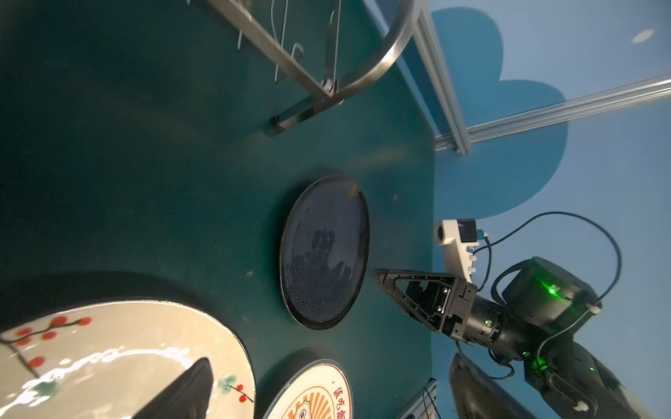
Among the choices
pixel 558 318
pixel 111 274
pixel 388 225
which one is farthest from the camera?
pixel 388 225

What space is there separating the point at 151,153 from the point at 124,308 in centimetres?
10.0

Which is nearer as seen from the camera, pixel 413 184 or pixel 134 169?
pixel 134 169

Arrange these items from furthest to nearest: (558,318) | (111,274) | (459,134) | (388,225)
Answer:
(459,134) > (388,225) > (558,318) > (111,274)

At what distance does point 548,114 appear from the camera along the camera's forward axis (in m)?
0.646

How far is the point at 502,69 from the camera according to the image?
54.4cm

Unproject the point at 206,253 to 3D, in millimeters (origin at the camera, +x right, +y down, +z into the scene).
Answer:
(-104, 17, 197)

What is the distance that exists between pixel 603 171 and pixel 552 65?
0.282 metres

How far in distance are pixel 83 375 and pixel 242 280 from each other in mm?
111

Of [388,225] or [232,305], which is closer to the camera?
[232,305]

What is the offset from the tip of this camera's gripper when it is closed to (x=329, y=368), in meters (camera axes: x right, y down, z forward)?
(0.000, 0.112, 0.207)

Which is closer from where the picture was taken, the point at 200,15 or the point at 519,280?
the point at 200,15

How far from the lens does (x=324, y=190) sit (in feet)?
0.975

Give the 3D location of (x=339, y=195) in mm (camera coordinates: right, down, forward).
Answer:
(12, -46, 320)

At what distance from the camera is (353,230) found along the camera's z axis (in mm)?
348

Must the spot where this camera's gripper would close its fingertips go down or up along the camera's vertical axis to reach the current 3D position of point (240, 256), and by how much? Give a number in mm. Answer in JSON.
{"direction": "up", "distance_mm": 29}

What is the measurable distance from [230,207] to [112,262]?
0.292 ft

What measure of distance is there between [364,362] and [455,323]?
0.187 m

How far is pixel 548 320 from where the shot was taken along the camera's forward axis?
25.6 cm

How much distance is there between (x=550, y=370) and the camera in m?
0.258

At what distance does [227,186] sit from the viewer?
8.36 inches

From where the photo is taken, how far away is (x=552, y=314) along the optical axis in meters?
0.254

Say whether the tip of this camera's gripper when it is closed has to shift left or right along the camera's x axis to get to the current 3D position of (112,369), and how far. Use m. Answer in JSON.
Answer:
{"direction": "left", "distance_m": 0.129}

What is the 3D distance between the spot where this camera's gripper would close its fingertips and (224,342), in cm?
13.1

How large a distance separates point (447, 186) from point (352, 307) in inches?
24.01

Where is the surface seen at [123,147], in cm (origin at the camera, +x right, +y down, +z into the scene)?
(-13.8, -5.3, 15.6)

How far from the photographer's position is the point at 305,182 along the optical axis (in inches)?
11.46
